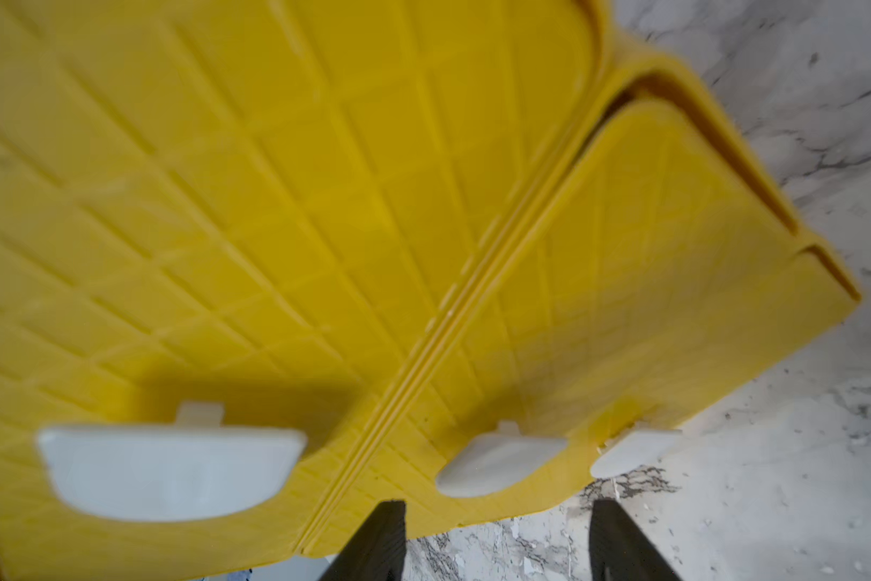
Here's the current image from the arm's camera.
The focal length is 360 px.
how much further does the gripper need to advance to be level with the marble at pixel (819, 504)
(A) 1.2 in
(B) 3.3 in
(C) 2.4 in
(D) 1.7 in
(A)
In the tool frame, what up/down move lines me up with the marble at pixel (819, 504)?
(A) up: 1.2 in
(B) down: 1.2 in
(B)
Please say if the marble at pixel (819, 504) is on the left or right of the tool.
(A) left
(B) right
(B)
